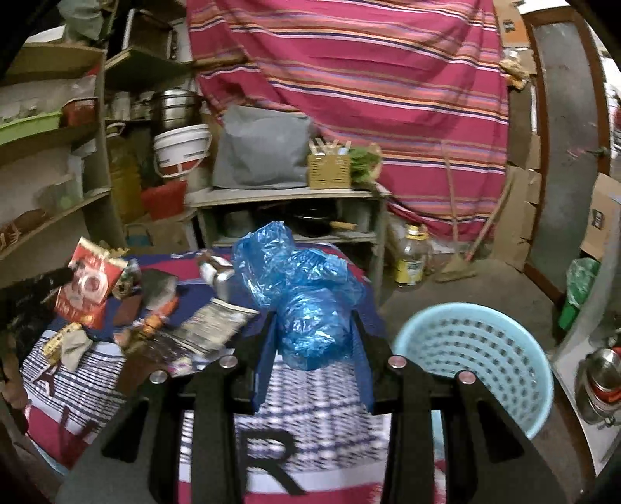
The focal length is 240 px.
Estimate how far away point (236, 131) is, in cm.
84.9
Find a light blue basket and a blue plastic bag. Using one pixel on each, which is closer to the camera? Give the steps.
Light blue basket: pixel (449, 338), depth ≈ 34.0 cm
Blue plastic bag: pixel (311, 289), depth ≈ 12.7 cm
Depths: 12.7 < 34.0
Closer: blue plastic bag
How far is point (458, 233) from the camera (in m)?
1.30
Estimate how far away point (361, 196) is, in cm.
82.6
